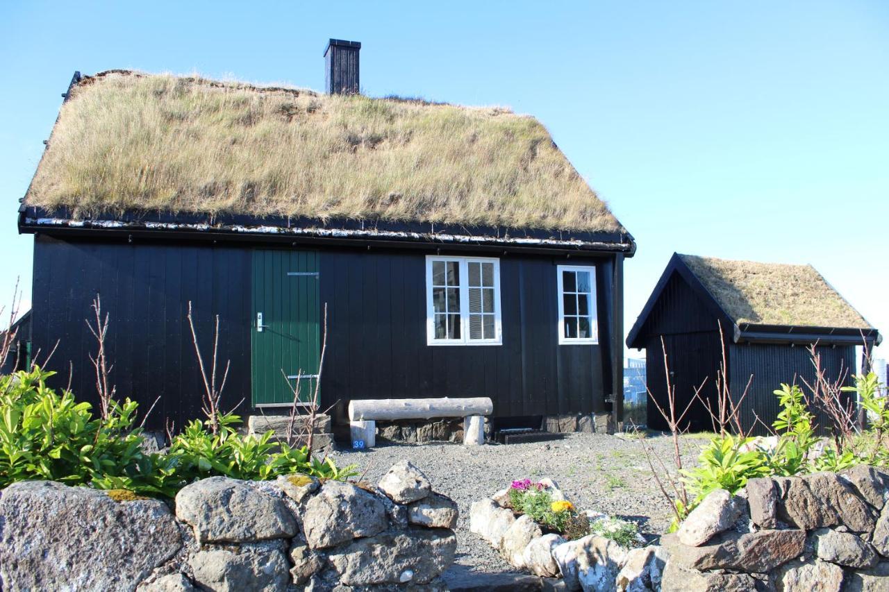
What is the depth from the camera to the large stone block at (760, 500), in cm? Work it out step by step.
Edges: (759, 478), (766, 529)
Physical size parallel to the image plane ≈ 28.9 cm
Apparent size = √((766 - 759)² + (529 - 478)²) = 51 px
Focal length ≈ 750 px
Depth = focal length · physical size / apparent size = 750 · 28.9 / 51 = 425.0 cm
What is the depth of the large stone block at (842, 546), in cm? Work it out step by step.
Edges: (814, 543), (878, 555)
Physical size parallel to the image plane ≈ 37.7 cm
Apparent size = √((878 - 814)² + (555 - 543)²) = 65 px
Depth = focal length · physical size / apparent size = 750 · 37.7 / 65 = 435.0 cm
